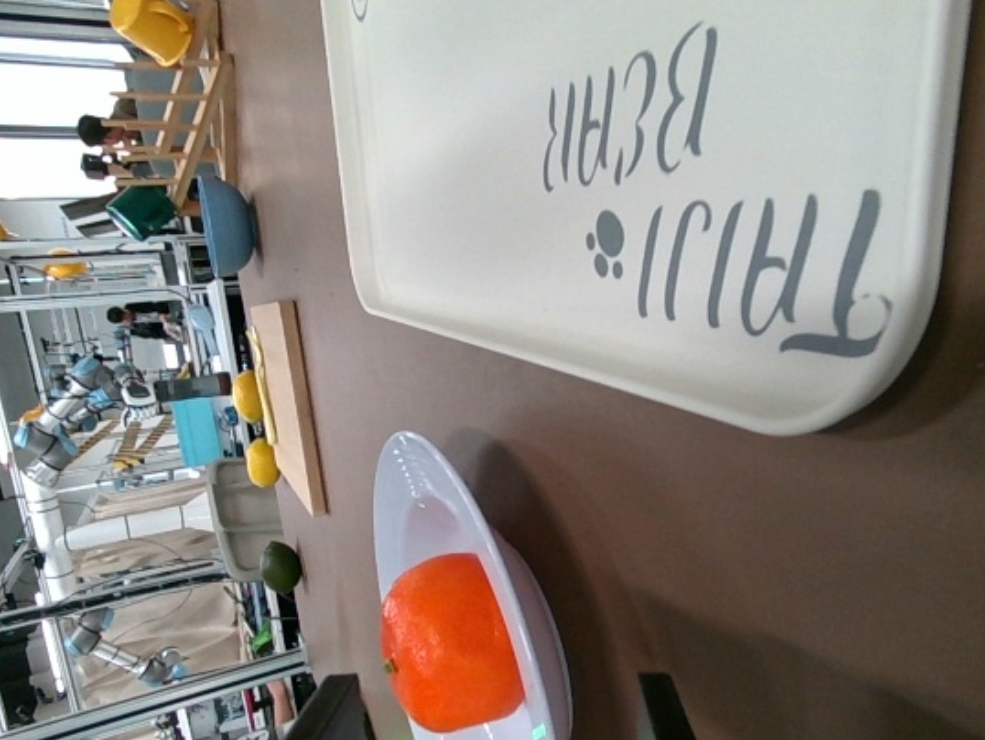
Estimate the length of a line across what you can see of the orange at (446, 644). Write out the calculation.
True span ~ 7.0 cm
Opposite edges: (421, 563), (471, 725)
Span in the image = sqrt((471 - 421)**2 + (725 - 563)**2) = 170 px
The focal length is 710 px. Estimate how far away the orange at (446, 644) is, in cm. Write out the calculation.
Distance from the camera = focal length * true span / span in the image = 710 * 7.0 / 170 = 29.2 cm
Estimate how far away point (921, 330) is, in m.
0.12
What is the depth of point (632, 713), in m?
0.24
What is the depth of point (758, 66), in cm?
14.4
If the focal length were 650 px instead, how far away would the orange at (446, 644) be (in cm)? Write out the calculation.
Distance from the camera = focal length * true span / span in the image = 650 * 7.0 / 170 = 26.8 cm
